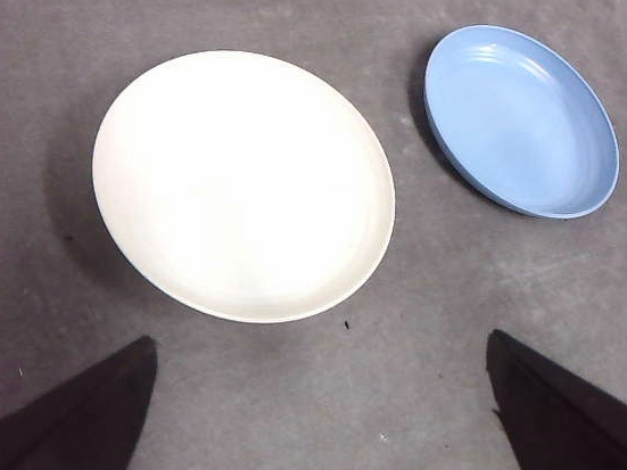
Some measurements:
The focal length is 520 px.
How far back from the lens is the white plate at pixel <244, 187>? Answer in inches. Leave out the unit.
14.4
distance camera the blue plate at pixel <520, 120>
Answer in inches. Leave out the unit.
19.0
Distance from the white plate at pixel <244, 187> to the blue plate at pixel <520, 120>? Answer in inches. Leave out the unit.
11.0
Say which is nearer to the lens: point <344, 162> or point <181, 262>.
point <181, 262>
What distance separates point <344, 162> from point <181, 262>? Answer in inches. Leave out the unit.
5.8
